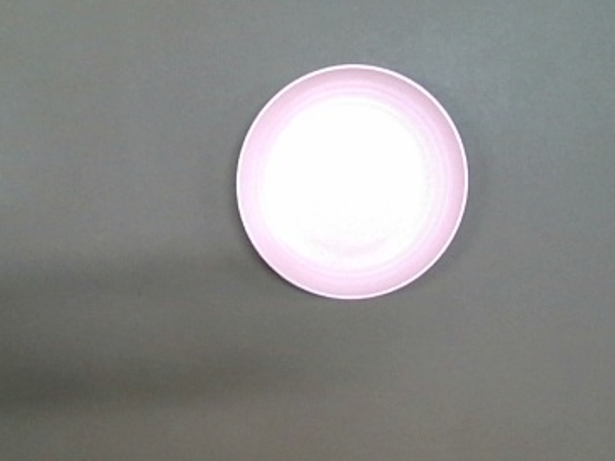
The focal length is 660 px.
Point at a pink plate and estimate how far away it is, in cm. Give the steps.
Pixel: (350, 181)
Edges: (269, 265), (435, 99)
Span in the image = √((435 − 269)² + (265 − 99)²) = 235 px
Physical span ≈ 19.7 cm
Distance = focal length × physical span ÷ span in the image = 660 × 19.7 ÷ 235 = 55.3 cm
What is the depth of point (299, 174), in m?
0.57
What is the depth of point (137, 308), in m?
0.60
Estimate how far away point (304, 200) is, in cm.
57.1
